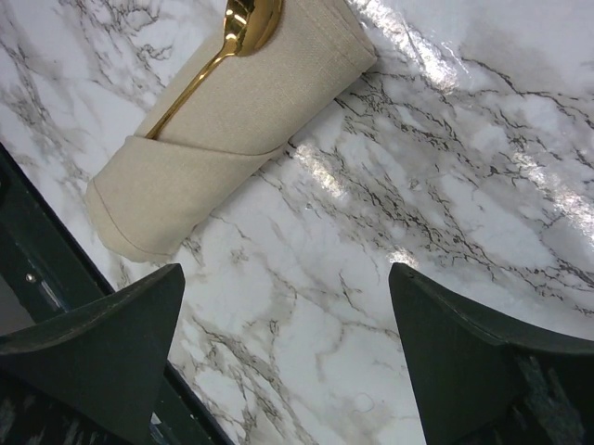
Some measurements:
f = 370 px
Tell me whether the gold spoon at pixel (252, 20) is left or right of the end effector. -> left
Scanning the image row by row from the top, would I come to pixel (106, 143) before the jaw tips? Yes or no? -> Yes.
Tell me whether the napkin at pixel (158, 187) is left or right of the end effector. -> left
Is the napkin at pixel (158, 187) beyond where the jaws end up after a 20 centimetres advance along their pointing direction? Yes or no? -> No.
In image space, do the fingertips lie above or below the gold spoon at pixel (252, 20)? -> Below.
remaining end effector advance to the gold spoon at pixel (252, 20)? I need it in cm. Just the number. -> 14.2
